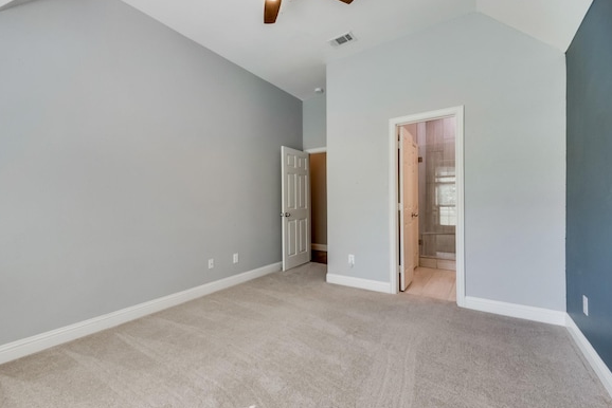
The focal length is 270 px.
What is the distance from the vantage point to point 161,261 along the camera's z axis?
276cm

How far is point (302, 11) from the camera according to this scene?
259 cm

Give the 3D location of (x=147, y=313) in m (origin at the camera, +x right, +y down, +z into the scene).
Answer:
(-1.59, 1.09, 2.63)

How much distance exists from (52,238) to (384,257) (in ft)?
10.6

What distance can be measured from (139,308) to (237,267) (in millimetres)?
1268

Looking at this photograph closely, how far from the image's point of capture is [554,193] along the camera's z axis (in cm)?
244

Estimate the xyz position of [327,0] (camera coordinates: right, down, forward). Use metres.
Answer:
(0.20, -1.91, 2.45)

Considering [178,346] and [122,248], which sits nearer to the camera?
[178,346]

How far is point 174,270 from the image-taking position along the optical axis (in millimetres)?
2868

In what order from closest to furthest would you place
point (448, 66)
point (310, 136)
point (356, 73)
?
point (448, 66) < point (356, 73) < point (310, 136)

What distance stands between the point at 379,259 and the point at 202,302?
6.93 ft

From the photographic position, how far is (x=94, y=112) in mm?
2242

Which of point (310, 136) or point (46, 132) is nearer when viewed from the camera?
point (46, 132)

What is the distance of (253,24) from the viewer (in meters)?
2.78

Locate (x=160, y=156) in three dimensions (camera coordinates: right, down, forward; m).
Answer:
(-1.54, -0.50, 2.73)

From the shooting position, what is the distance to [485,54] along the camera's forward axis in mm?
2689

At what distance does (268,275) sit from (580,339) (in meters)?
3.22

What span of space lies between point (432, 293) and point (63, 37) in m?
4.41

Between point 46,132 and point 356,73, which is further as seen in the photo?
point 356,73

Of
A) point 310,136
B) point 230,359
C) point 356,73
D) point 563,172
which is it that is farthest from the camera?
point 310,136

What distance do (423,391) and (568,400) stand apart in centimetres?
76

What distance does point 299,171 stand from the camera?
14.8ft

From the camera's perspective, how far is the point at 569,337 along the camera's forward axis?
222 cm
